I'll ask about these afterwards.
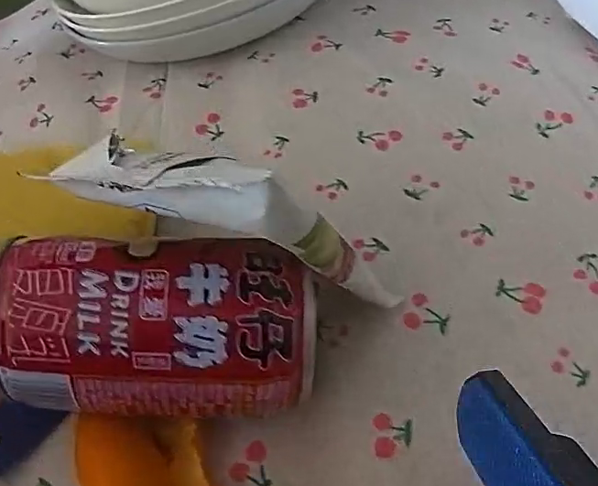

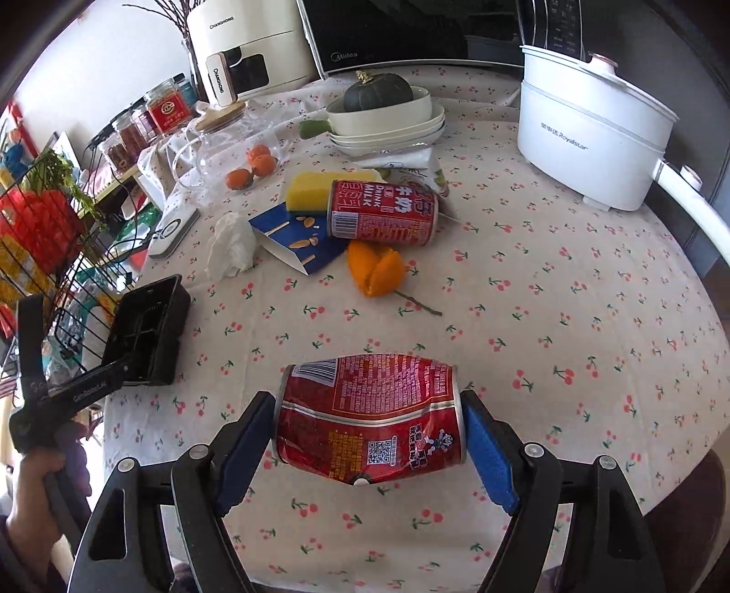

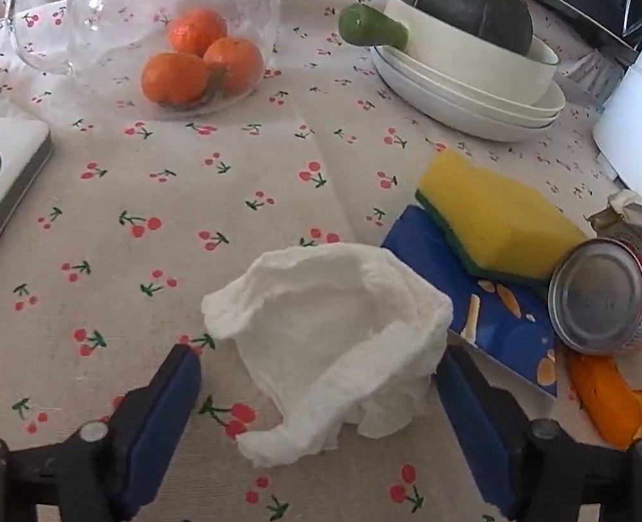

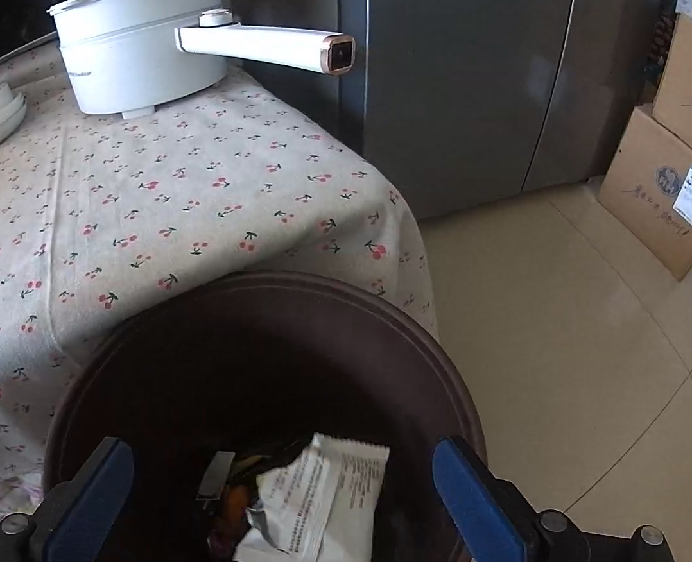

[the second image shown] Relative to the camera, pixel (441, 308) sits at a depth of 207 mm.
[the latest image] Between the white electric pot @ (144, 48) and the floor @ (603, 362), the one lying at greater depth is the floor.
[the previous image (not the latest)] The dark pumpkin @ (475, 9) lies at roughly 226 mm from the camera.
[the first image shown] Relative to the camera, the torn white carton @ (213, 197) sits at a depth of 112 mm.
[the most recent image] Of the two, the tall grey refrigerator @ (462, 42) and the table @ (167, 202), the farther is the tall grey refrigerator.
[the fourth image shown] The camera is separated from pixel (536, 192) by 872 mm.
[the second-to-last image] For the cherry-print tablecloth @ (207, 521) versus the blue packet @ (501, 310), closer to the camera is the cherry-print tablecloth.
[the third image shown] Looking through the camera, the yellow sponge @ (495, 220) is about 143 mm away.
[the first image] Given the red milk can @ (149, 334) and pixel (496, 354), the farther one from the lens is pixel (496, 354).
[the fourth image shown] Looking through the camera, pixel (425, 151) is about 571 mm away.
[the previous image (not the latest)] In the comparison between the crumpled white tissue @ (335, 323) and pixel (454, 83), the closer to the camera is the crumpled white tissue @ (335, 323).
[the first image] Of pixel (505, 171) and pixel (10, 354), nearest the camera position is pixel (10, 354).
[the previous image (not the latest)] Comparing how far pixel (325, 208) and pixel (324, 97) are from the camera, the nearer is pixel (325, 208).
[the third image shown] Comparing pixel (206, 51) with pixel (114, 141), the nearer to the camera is pixel (114, 141).
